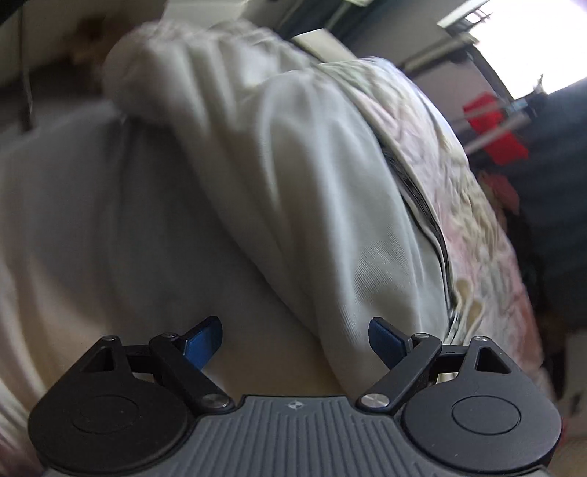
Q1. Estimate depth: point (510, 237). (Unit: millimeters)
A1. It's about 1134 mm away.

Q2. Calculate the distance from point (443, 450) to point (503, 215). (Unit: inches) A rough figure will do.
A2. Best guess: 63 in.

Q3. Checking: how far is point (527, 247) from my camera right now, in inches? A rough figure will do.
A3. The camera is 45 in from point (527, 247).

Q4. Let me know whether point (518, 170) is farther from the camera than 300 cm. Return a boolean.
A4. false

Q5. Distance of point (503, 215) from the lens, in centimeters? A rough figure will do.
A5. Estimated at 117 cm.

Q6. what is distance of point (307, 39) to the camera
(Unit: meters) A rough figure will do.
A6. The camera is 0.85 m from point (307, 39).

